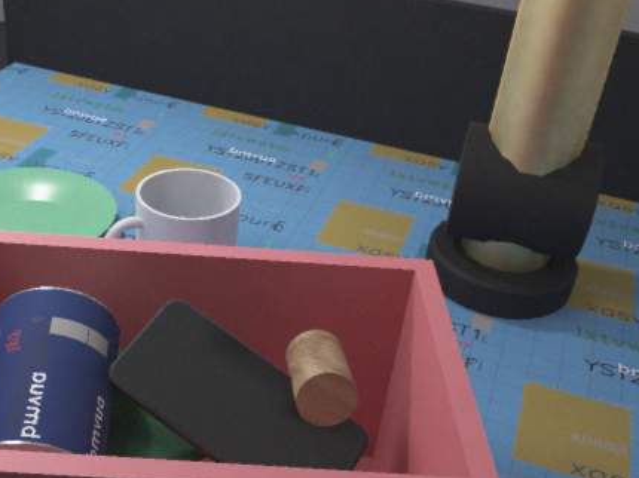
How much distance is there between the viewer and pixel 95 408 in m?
0.448

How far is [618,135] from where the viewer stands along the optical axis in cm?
102.3

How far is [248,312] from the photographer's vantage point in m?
0.565

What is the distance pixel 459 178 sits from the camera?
30.67 inches

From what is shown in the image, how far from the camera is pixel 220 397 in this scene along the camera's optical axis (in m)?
0.479

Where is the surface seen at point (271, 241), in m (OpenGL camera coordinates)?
(-0.049, -0.002, -0.886)

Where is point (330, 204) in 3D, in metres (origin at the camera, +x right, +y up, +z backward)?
(0.012, 0.038, -0.966)

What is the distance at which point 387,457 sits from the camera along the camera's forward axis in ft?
1.948

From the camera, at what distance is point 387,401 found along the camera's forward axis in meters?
0.608

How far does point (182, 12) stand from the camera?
3.614 feet

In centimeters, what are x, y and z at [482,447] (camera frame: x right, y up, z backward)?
(7.9, -10.1, -42.7)

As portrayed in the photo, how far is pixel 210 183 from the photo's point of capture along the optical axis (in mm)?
790
